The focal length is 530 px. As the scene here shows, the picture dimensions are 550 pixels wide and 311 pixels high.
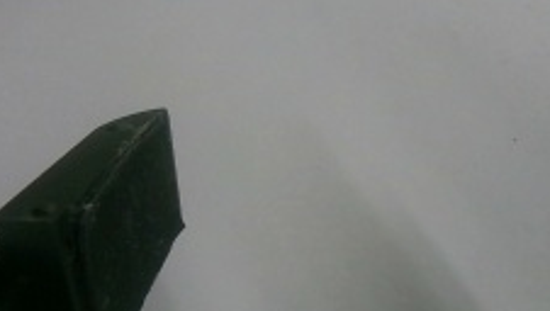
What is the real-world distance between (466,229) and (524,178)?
2.5 cm

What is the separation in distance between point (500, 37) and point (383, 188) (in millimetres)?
75

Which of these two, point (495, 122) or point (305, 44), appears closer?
point (495, 122)

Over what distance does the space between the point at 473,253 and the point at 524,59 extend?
0.076 meters

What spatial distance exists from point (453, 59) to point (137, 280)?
0.443 feet

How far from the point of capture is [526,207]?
5.79 inches

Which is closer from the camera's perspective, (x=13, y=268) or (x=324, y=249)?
(x=13, y=268)

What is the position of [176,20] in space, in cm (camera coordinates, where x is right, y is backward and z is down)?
(-3.6, -20.4, -5.1)

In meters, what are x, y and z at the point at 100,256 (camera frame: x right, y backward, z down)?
(-0.023, -0.075, 0.014)

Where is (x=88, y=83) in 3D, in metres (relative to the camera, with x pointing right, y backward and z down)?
(-0.063, -0.193, -0.025)

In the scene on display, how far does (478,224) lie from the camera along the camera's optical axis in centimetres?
14.6

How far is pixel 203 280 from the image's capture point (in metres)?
0.150

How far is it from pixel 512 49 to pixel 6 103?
0.176 metres

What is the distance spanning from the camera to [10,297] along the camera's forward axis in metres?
0.074

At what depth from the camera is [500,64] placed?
0.573 feet

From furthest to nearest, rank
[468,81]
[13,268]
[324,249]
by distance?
1. [468,81]
2. [324,249]
3. [13,268]

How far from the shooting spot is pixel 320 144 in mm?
168

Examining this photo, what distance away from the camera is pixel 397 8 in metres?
0.193

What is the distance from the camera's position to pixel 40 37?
208 millimetres

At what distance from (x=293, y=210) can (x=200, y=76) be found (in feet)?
0.203

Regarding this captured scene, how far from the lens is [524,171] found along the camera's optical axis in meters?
0.153

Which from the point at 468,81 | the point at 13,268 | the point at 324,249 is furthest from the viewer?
the point at 468,81

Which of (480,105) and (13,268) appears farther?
(480,105)
